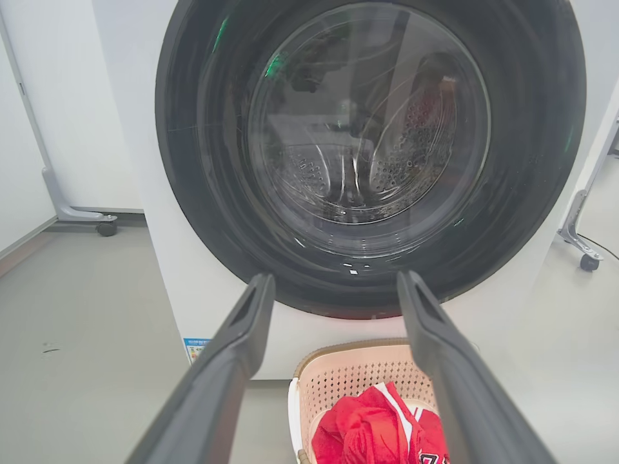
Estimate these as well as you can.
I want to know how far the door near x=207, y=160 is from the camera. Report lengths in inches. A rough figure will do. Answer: 14 in.
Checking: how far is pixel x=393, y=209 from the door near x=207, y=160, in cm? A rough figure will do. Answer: 25 cm.
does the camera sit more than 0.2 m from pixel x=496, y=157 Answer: Yes.
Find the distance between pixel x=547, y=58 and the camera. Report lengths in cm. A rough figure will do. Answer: 28 cm.
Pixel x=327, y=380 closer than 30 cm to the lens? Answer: No.
